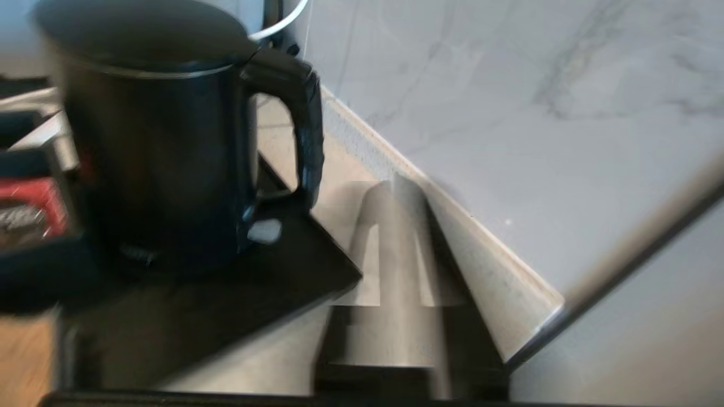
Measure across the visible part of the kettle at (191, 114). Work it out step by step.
Actual span ≈ 15.9 cm
Edge pixels: (76, 148), (318, 78)
Apparent span = √((318 - 76)² + (148 - 78)²) = 252 px
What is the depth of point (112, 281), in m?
0.290
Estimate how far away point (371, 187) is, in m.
0.470
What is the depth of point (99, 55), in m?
0.181
